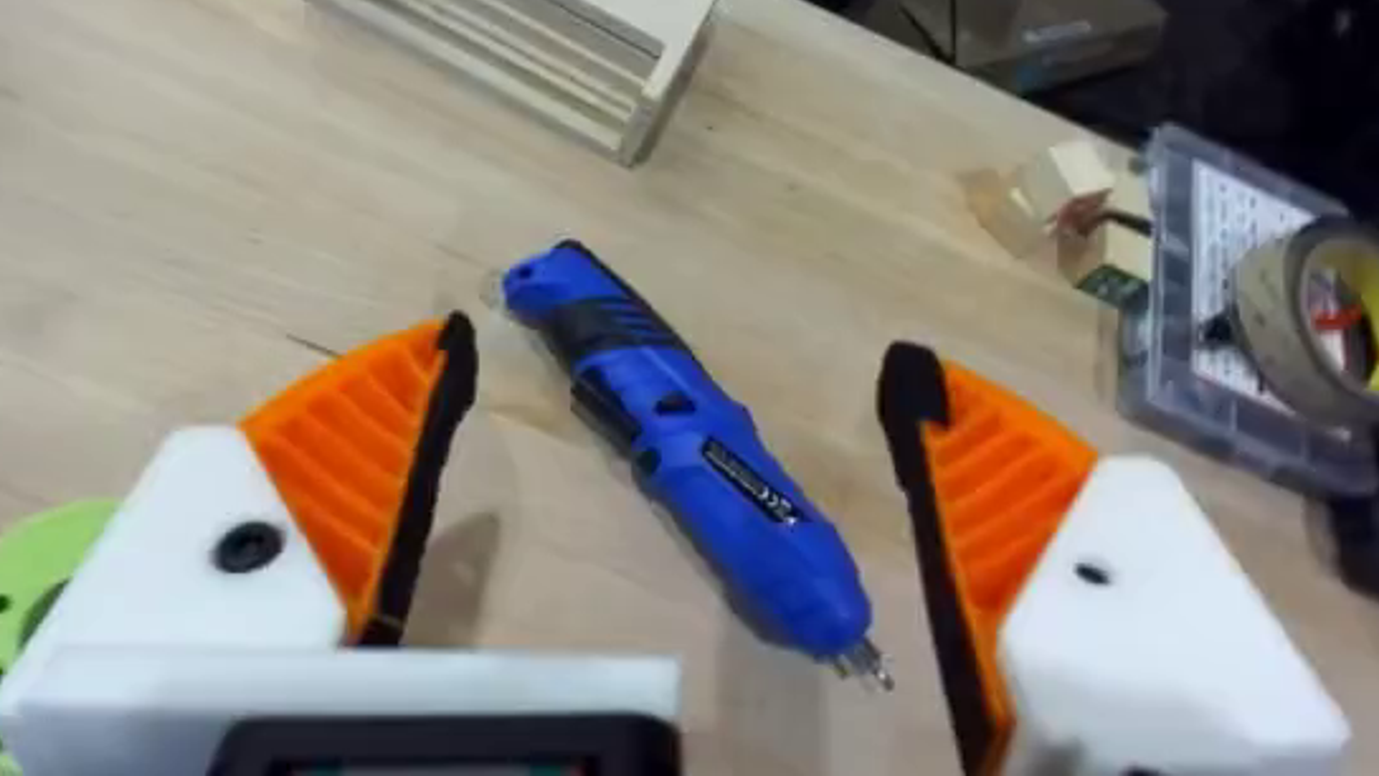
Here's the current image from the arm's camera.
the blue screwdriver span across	5 centimetres
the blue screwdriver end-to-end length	22 centimetres
